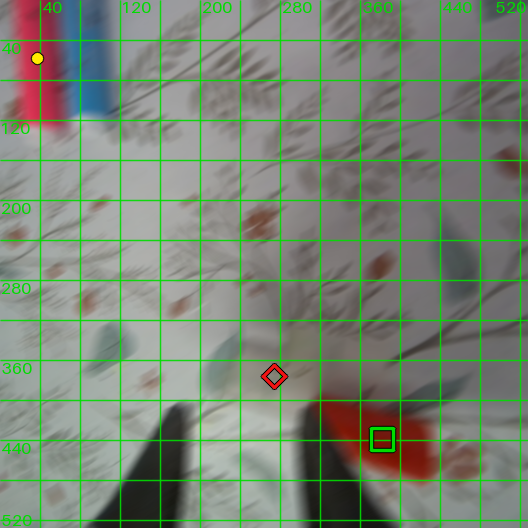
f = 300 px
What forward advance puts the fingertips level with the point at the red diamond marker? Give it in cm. 2.7 cm
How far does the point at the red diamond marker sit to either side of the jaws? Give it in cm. 1.4 cm to the right
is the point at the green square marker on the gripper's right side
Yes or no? yes
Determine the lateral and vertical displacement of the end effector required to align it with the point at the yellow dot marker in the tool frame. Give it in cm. 9.3 cm to the left, then 9.9 cm up
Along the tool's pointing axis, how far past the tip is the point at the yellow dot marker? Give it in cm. 10.1 cm
